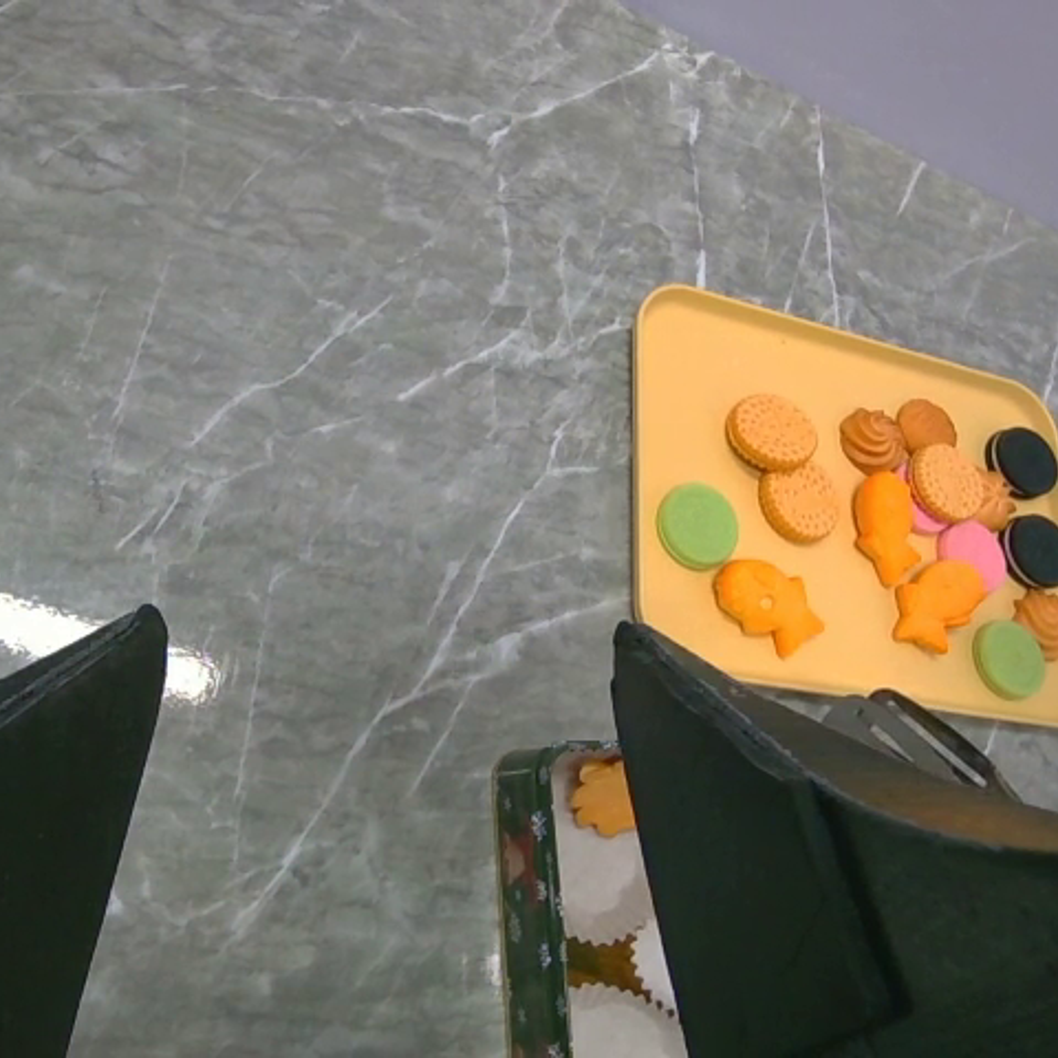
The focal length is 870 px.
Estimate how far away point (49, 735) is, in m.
0.104
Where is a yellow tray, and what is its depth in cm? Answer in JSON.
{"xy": [710, 351], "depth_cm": 49.3}
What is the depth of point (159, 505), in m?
0.373
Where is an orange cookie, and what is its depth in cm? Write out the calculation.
Position in the image: (772, 435)
Opposite edges: (728, 432), (816, 432)
Size in the image = 816 - 728 = 88 px
Physical size: about 4.9 cm
Distance from the camera = focal length * physical size / size in the image = 870 * 4.9 / 88 = 48.4 cm
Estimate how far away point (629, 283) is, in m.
0.492
